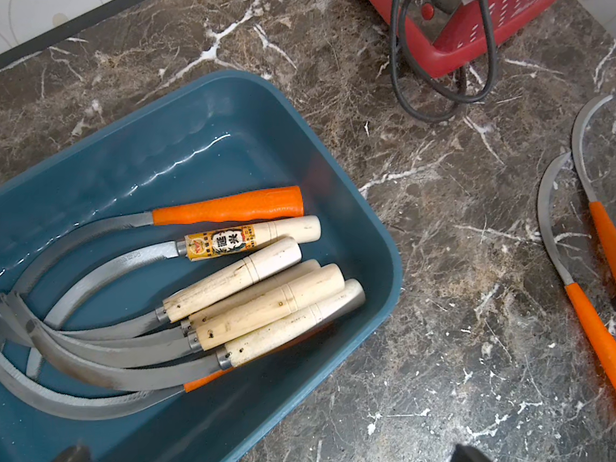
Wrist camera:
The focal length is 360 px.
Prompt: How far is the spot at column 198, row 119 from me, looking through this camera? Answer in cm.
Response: 33.8 cm

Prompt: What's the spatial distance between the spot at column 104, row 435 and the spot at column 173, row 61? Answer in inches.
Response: 14.0 in

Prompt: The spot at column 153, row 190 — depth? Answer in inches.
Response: 13.4 in

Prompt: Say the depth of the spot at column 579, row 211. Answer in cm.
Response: 46.9 cm

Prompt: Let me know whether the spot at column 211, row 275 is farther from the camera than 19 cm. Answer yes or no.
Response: Yes

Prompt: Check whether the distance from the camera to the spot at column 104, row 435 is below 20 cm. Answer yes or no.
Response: No

